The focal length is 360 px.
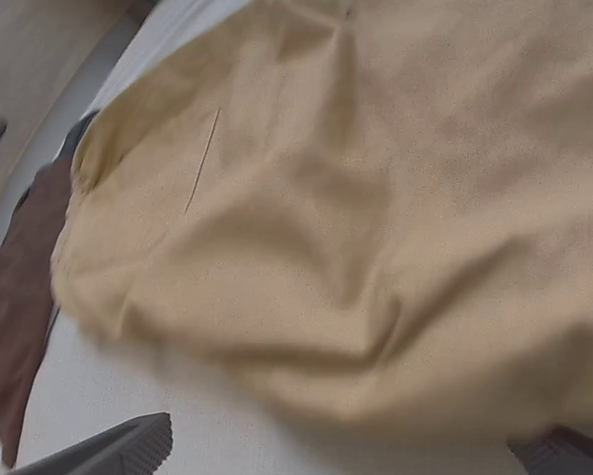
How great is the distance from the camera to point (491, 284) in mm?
79

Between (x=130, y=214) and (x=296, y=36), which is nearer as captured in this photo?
(x=296, y=36)

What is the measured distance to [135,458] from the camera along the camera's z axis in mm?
74

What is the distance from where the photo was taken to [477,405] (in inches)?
2.83

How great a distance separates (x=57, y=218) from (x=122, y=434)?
0.45 metres

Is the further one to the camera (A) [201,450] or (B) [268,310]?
(A) [201,450]

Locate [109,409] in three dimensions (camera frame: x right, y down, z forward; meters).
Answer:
(-0.128, 0.114, 0.219)

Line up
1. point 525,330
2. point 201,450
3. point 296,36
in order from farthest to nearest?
point 296,36, point 201,450, point 525,330

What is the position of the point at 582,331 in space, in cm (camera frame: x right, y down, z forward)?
(5.7, 1.9, 5.9)

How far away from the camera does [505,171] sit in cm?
11.4

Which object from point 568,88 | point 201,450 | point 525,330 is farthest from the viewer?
point 201,450

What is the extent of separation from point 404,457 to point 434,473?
10 mm

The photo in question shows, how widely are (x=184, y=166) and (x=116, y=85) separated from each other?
70.5cm

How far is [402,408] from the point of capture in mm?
82

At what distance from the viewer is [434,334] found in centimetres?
8.3

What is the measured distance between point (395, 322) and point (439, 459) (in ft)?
0.14

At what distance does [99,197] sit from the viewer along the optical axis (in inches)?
12.35

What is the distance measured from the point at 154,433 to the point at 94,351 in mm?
229

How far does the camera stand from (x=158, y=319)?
147 millimetres

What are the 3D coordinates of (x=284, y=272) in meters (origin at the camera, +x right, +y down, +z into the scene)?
(-0.004, 0.012, 0.125)

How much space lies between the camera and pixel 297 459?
0.397ft

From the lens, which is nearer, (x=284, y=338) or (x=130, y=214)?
(x=284, y=338)
